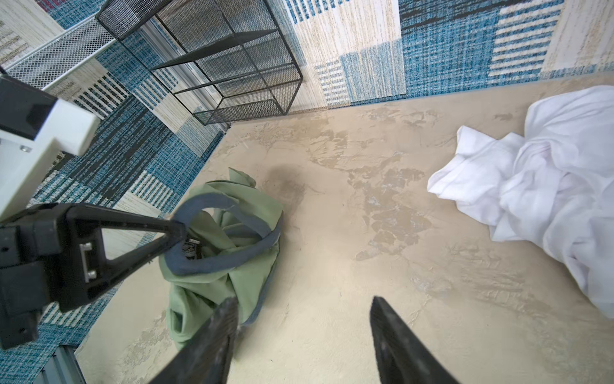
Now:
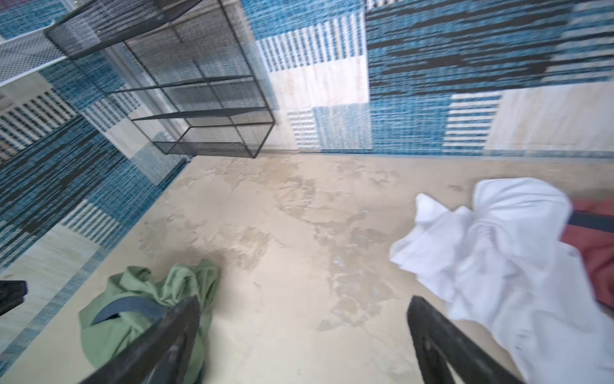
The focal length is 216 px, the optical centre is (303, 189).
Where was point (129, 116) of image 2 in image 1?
[171, 91]
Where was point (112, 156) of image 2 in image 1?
[161, 132]
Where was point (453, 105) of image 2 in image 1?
[502, 22]
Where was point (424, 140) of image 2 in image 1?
[466, 73]
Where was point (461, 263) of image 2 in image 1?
[508, 181]
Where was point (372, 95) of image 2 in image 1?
[404, 29]
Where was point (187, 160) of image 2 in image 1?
[223, 133]
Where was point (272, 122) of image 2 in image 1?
[300, 79]
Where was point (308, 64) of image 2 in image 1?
[333, 6]
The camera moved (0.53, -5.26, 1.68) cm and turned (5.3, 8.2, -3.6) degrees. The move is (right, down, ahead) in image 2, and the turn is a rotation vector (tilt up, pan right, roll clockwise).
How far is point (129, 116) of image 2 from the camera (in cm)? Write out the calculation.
In image 1: (171, 91)
Lens distortion: small, but non-square pixels can throw off triangulation
Depth by eye ~ 63.1 cm
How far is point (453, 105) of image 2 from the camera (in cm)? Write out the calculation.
In image 1: (502, 22)
Lens distortion: small, but non-square pixels can throw off triangulation
Depth by eye ~ 38.8 cm
